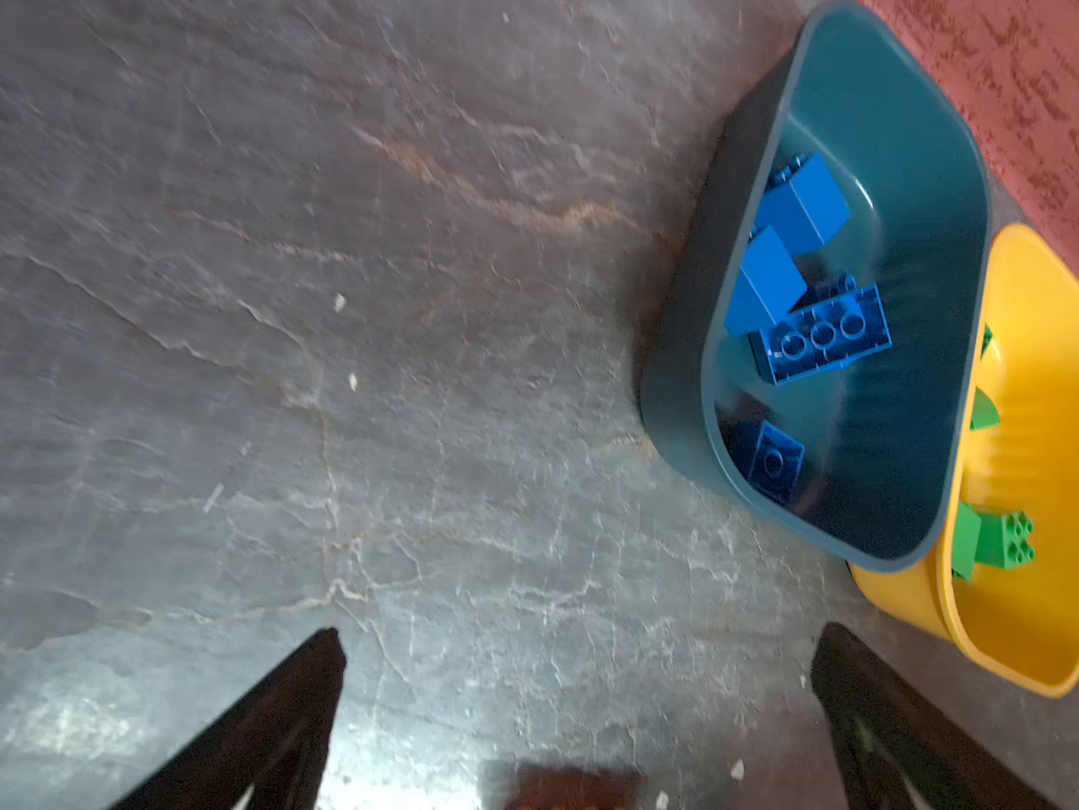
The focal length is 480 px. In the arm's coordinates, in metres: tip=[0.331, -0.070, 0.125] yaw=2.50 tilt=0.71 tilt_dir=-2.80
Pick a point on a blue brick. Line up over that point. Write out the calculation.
Blue brick: at (836, 331)
Where the gripper would land: (450, 541)
Offset right in the picture ~ 0.191 m
Offset up in the picture ~ 0.092 m
Picture right, in the arm's axes = (cos(yaw), sin(yaw)) = (cos(2.50), sin(2.50)) = (-0.801, 0.598)
Picture up, in the arm's axes = (-sin(yaw), cos(yaw)) = (-0.598, -0.801)
Move = offset right * picture right + offset up * picture up = 0.191 * (-0.801, 0.598) + 0.092 * (-0.598, -0.801) = (-0.208, 0.041) m
New position = tip + move = (0.331, -0.070) + (-0.208, 0.041) = (0.123, -0.029) m
Distance to move = sqrt((-0.208)**2 + 0.041**2) = 0.212 m
Lined up before moving (within 0.02 m)? 0.212 >= 0.02, so no
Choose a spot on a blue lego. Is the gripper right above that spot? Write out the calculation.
Blue lego: at (765, 452)
Where the gripper would land: (450, 541)
Offset right in the picture ~ 0.153 m
Offset up in the picture ~ 0.033 m
Picture right, in the arm's axes = (cos(yaw), sin(yaw)) = (cos(2.50), sin(2.50)) = (-0.801, 0.598)
Picture up, in the arm's axes = (-sin(yaw), cos(yaw)) = (-0.598, -0.801)
Move = offset right * picture right + offset up * picture up = 0.153 * (-0.801, 0.598) + 0.033 * (-0.598, -0.801) = (-0.142, 0.065) m
New position = tip + move = (0.331, -0.070) + (-0.142, 0.065) = (0.189, -0.005) m
Distance to move = sqrt((-0.142)**2 + 0.065**2) = 0.156 m
Lined up (within 0.02 m)? 0.156 >= 0.02, so no
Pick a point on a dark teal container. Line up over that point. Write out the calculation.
Dark teal container: at (851, 103)
Where the gripper would land: (450, 541)
Offset right in the picture ~ 0.217 m
Offset up in the picture ~ 0.221 m
Picture right, in the arm's axes = (cos(yaw), sin(yaw)) = (cos(2.50), sin(2.50)) = (-0.801, 0.598)
Picture up, in the arm's axes = (-sin(yaw), cos(yaw)) = (-0.598, -0.801)
Move = offset right * picture right + offset up * picture up = 0.217 * (-0.801, 0.598) + 0.221 * (-0.598, -0.801) = (-0.306, -0.047) m
New position = tip + move = (0.331, -0.070) + (-0.306, -0.047) = (0.025, -0.117) m
Distance to move = sqrt((-0.306)**2 + (-0.047)**2) = 0.310 m
Lined up before moving (within 0.02 m)? 0.310 >= 0.02, so no
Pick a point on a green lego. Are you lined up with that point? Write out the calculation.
Green lego: at (1003, 541)
Where the gripper would land: (450, 541)
Offset right in the picture ~ 0.336 m
Offset up in the picture ~ -0.021 m
Picture right, in the arm's axes = (cos(yaw), sin(yaw)) = (cos(2.50), sin(2.50)) = (-0.801, 0.598)
Picture up, in the arm's axes = (-sin(yaw), cos(yaw)) = (-0.598, -0.801)
Move = offset right * picture right + offset up * picture up = 0.336 * (-0.801, 0.598) + (-0.021) * (-0.598, -0.801) = (-0.257, 0.218) m
New position = tip + move = (0.331, -0.070) + (-0.257, 0.218) = (0.074, 0.148) m
Distance to move = sqrt((-0.257)**2 + 0.218**2) = 0.337 m
Lined up (within 0.02 m)? 0.337 >= 0.02, so no
